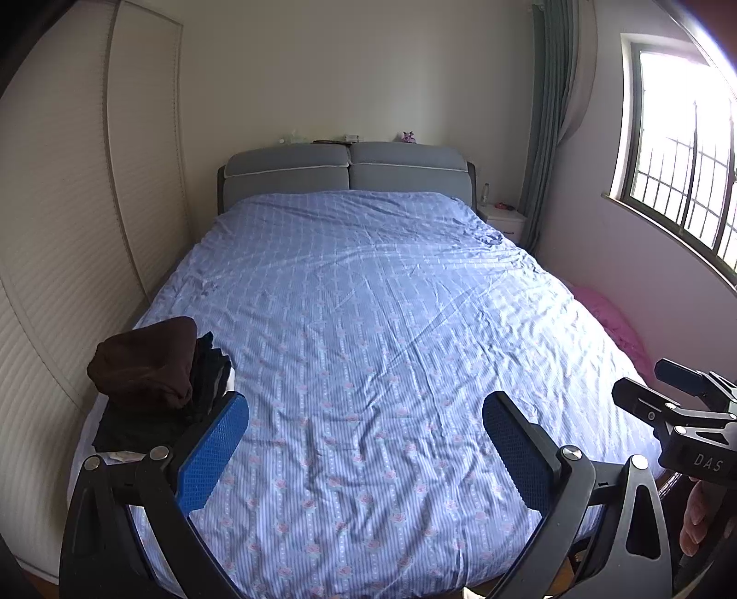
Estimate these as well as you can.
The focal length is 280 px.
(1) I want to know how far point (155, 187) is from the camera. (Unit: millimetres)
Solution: Depth: 1361 mm.
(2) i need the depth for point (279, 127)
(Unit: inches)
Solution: Looks like 71.3 in.
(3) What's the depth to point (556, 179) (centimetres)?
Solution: Close to 174.6 cm.
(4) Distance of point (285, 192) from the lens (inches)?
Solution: Maybe 71.0 in.
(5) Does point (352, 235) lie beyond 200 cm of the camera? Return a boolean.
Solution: false
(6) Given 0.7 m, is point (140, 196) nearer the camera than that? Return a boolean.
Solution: false
